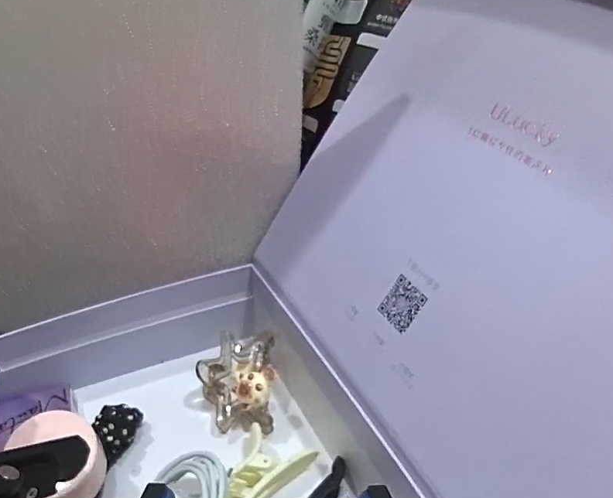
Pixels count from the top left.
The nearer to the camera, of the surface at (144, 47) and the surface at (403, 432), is the surface at (403, 432).
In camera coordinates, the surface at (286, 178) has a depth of 26.9 centimeters.
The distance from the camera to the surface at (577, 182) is 14.9 centimeters.
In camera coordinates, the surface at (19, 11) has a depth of 19.5 centimeters.
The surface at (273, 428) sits 24.3 centimeters from the camera.
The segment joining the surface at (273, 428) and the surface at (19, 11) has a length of 26.5 centimeters.
